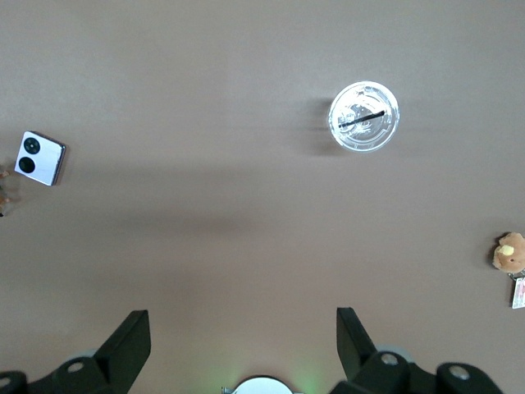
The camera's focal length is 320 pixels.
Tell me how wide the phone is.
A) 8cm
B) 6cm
A
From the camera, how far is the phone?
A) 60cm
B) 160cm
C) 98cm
A
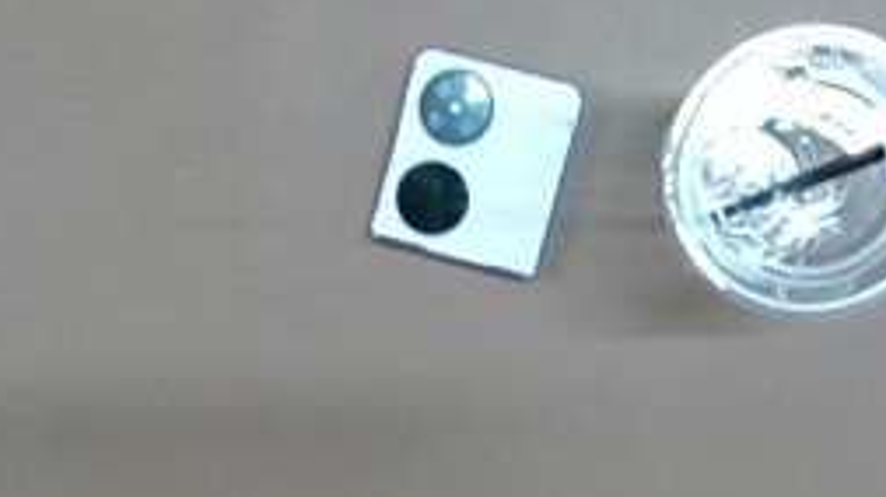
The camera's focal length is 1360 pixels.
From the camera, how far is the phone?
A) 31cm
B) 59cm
B
